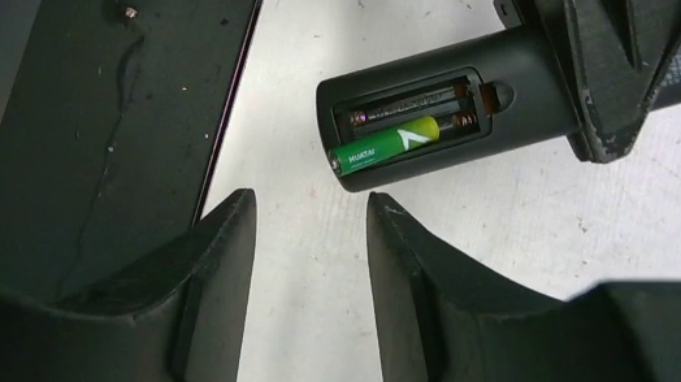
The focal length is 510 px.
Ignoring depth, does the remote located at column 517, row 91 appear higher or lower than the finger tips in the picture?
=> Higher
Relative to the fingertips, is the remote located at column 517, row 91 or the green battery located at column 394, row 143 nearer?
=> The green battery
